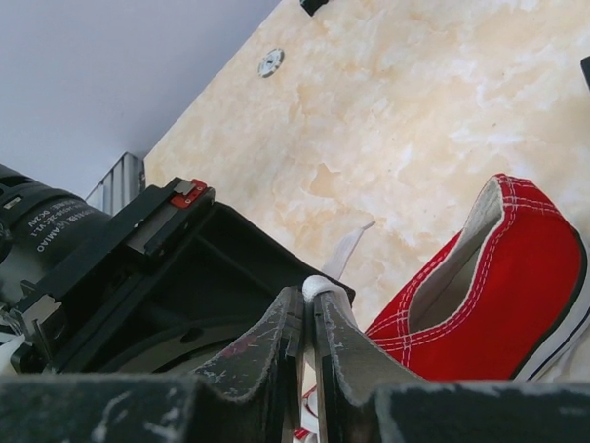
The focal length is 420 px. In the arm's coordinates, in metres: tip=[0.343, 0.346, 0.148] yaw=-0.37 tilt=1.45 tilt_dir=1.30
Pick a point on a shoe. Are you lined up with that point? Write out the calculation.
Shoe: at (491, 312)
Where the gripper would land if lowered straight down: (306, 295)
Offset right in the image ≈ 0.042 m
Offset up in the image ≈ 0.007 m (measured in the arm's xy plane; from this camera angle, the point appears below the landing spot)
Image right, in the arm's axes = (cos(yaw), sin(yaw)) = (cos(-0.37), sin(-0.37)) = (0.932, -0.362)
Image up, in the arm's axes = (-sin(yaw), cos(yaw)) = (0.362, 0.932)
Move = offset right × image right + offset up × image up = 0.042 × (0.932, -0.362) + 0.007 × (0.362, 0.932) = (0.042, -0.009) m
Target = tip + move = (0.343, 0.346) + (0.042, -0.009) = (0.385, 0.337) m
Length of the move = √(0.042² + (-0.009)²) = 0.043 m
Lined up (within 0.02 m)? 0.043 ≥ 0.02, so no
